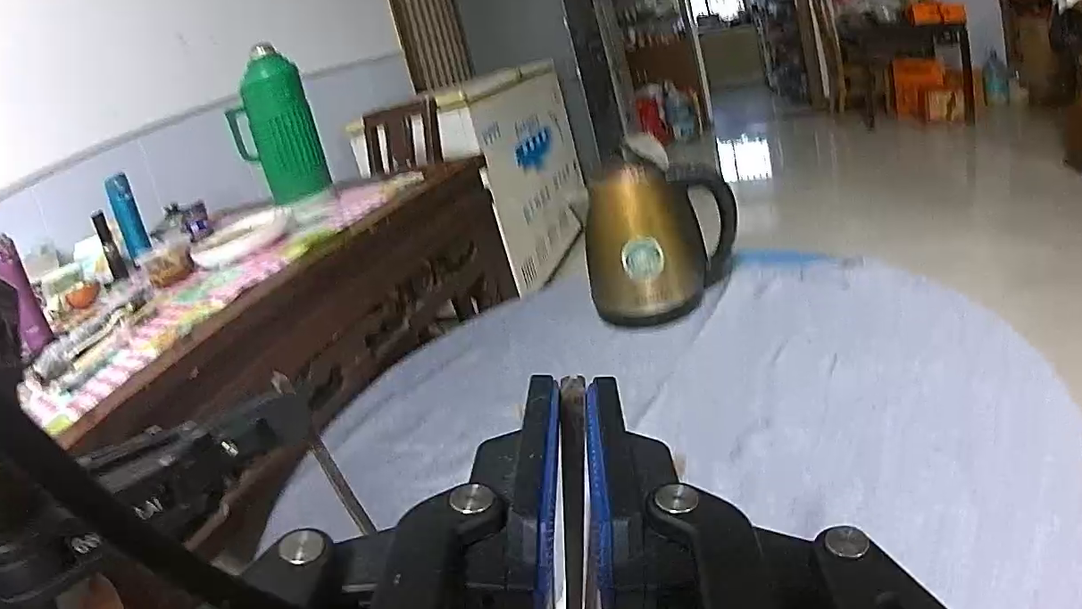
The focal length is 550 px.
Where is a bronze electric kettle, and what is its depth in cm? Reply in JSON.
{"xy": [647, 264], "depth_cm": 69.9}
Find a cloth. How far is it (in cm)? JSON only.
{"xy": [821, 393], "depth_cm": 51.8}
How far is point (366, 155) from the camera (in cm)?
193.6
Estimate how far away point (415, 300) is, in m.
0.91
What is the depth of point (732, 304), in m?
0.73
